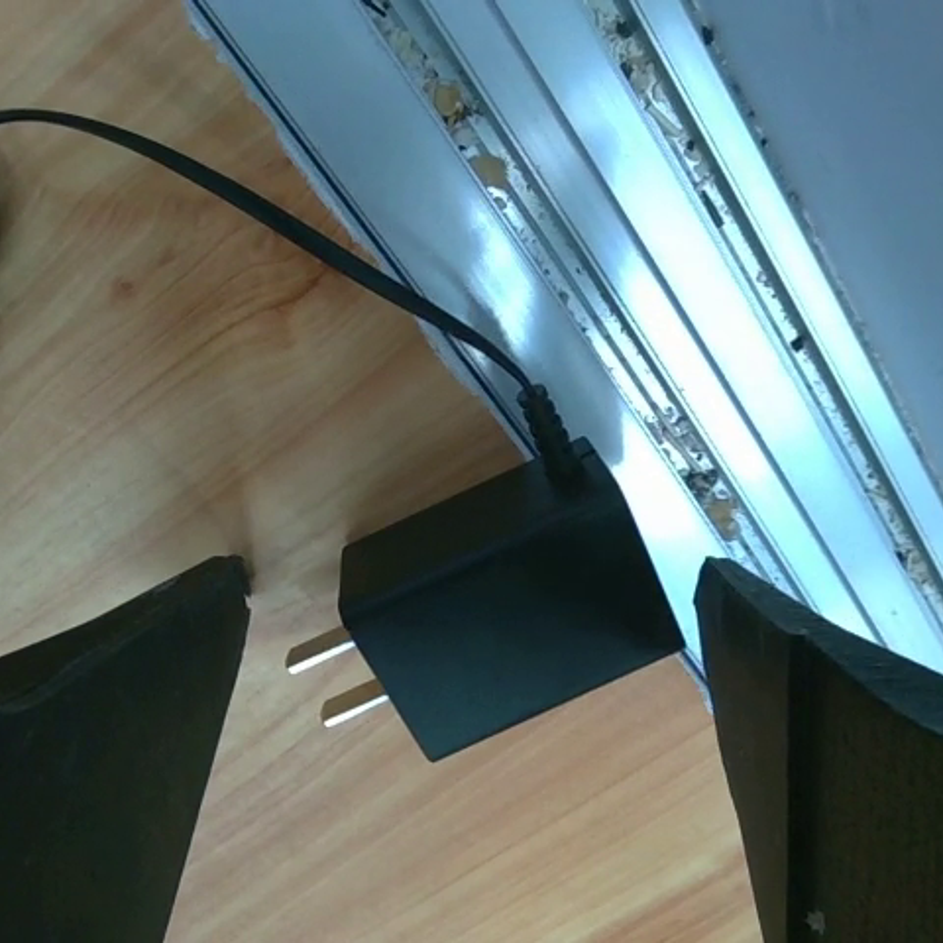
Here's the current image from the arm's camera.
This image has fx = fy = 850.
- breadth of the black adapter plug: 1.9 in
- depth of the black adapter plug: 5.3 in
